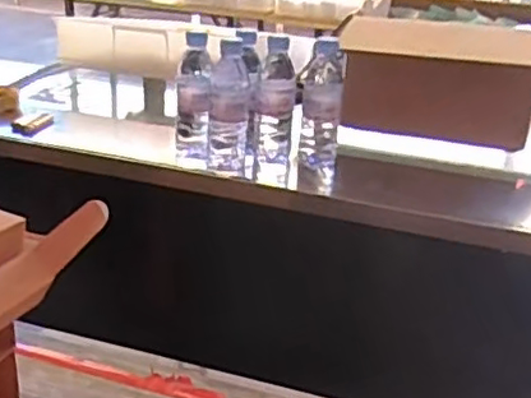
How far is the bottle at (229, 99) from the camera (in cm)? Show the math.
Edge pixels: (233, 38), (229, 175)
True size ~ 20.1 cm
Apparent size = sqrt((233 - 229)**2 + (175 - 38)**2) = 137 px
Focal length ~ 740 px
Depth = focal length * true size / apparent size = 740 * 20.1 / 137 = 108.6 cm
